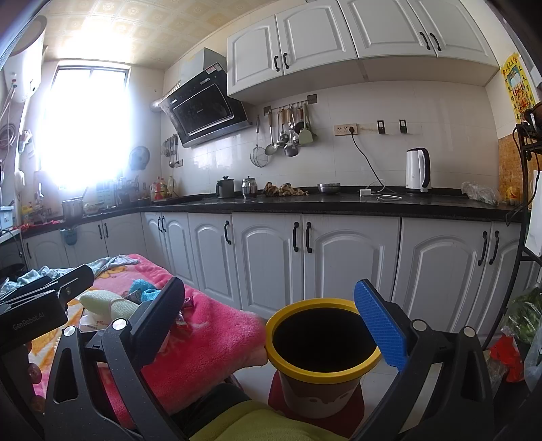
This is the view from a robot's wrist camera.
Depth estimate for pixel <257, 276>, please. (in metres) Format: JSON
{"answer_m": 1.046}
What is the true 3D distance from pixel <438, 184> to pixel <257, 276> (metres)? Format: JSON
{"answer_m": 1.180}
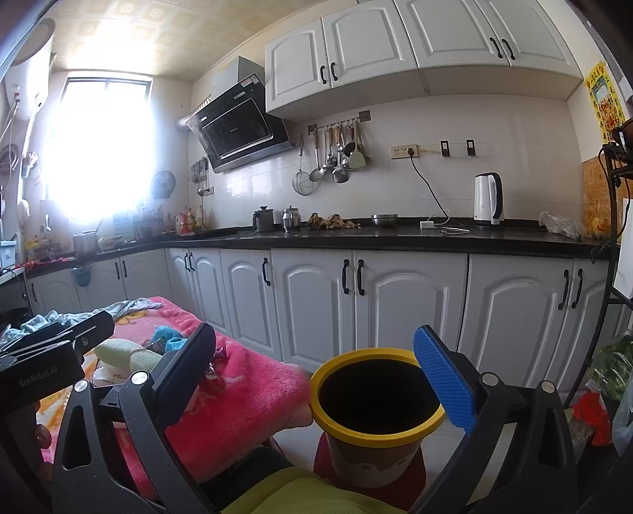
Depth estimate for pixel <204, 284>, please. (in metres) Format: JSON
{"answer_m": 1.458}
What is the true 3D distance from pixel <511, 265> to pixel <236, 190> (metres)? Format: JSON
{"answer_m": 1.973}
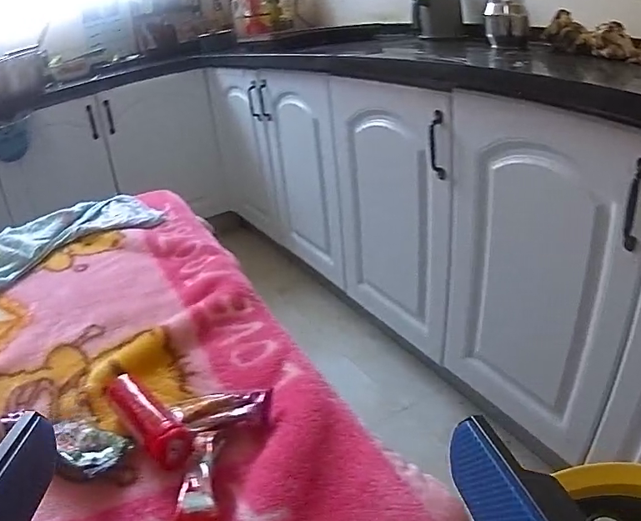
Depth estimate for pixel <468, 27>, please. (in metres) Format: JSON
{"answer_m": 1.377}
What is the true 3D distance from pixel <202, 267> to pixel <292, 158> (metres)? Format: JSON
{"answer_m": 0.928}
